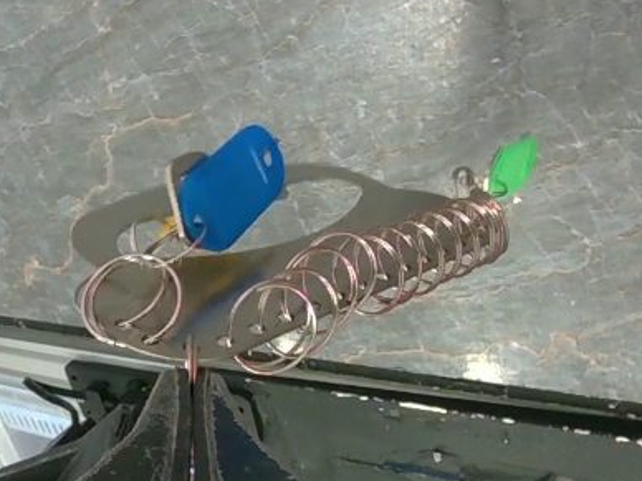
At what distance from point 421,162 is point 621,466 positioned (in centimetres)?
22.1

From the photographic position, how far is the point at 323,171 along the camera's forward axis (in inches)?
17.03

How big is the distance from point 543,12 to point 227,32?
6.52 inches

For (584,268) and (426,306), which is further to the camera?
(426,306)

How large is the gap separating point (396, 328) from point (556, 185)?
136 mm

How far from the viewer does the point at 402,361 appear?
477mm

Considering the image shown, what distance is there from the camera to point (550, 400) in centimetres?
45.3

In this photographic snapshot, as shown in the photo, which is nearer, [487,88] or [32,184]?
[487,88]

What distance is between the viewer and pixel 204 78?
0.433 m

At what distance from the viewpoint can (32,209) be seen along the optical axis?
554 millimetres

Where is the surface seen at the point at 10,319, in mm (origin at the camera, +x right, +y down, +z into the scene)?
(-299, 76, 648)

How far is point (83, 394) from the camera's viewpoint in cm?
63.0

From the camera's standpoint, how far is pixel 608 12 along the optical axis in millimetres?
340

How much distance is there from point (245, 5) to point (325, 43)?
0.163 ft

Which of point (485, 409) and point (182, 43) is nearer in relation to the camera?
point (182, 43)

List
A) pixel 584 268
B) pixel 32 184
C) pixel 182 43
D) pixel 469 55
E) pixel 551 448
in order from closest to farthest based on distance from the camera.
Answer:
pixel 469 55 → pixel 584 268 → pixel 182 43 → pixel 551 448 → pixel 32 184

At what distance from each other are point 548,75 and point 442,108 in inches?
2.03

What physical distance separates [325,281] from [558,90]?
22.9 cm

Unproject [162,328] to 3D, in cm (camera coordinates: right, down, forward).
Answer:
(-3.7, 2.0, 16.3)

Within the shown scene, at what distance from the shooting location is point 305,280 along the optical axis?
17.7cm

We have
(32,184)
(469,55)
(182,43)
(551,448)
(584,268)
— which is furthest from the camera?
(32,184)

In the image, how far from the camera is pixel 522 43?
36.0 cm

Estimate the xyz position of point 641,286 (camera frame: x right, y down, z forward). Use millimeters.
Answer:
(160, 25, 393)
